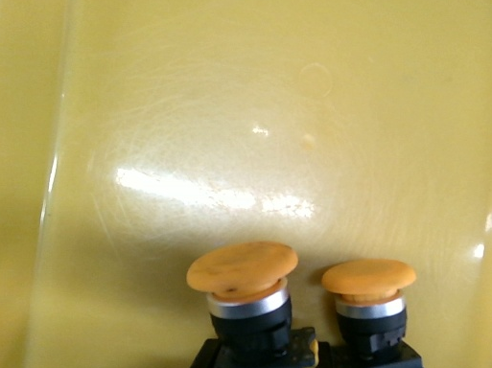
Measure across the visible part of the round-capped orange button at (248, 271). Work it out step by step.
True size: about 3.9 cm
Opposite edges: (187, 278), (295, 266)
Size in the image = sqrt((295 - 187)^2 + (278 - 266)^2) = 109 px
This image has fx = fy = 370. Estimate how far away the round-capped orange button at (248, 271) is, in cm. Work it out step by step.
Depth = focal length * true size / size in the image = 370 * 3.9 / 109 = 13.2 cm
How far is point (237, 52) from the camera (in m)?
0.17
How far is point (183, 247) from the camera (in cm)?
16.3
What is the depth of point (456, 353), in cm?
18.5
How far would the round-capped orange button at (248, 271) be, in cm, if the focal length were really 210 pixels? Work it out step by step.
Depth = focal length * true size / size in the image = 210 * 3.9 / 109 = 7.5 cm
